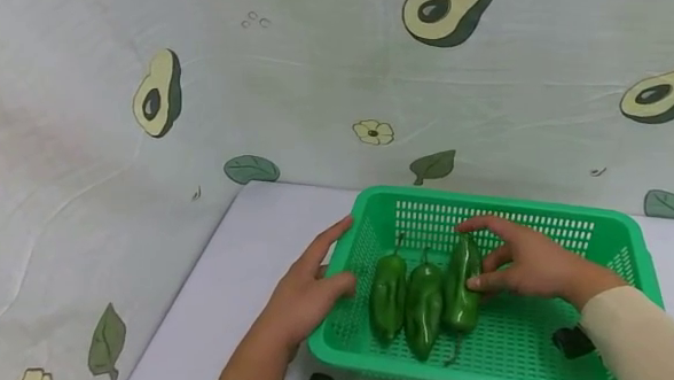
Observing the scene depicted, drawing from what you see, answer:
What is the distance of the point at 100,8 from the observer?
1.657 feet

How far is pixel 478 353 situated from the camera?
0.595 meters

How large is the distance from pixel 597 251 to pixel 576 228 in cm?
4.1

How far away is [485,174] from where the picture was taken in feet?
2.404

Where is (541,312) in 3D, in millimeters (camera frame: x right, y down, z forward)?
(250, 167, 627)

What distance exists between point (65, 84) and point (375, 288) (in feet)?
1.318

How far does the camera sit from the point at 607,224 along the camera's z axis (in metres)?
0.615

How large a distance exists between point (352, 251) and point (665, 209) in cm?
47.0

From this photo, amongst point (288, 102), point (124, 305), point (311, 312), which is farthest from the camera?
point (288, 102)

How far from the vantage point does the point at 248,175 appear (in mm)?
836

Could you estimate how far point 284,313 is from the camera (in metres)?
0.518

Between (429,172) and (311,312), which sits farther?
(429,172)

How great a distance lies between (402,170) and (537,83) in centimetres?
25.2

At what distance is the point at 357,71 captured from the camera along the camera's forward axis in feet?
2.058

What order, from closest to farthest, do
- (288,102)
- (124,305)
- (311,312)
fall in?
1. (311,312)
2. (124,305)
3. (288,102)

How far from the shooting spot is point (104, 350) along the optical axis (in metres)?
0.582

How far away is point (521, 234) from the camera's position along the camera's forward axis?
0.570m

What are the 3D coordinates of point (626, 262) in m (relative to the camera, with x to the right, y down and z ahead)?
(0.335, 0.094, 0.579)

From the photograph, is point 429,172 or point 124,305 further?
point 429,172

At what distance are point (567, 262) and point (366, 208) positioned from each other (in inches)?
9.85

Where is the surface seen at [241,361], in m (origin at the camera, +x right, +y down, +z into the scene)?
(-0.084, 0.171, 0.502)

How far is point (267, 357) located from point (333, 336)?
0.080 metres

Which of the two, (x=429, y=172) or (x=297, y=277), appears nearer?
(x=297, y=277)
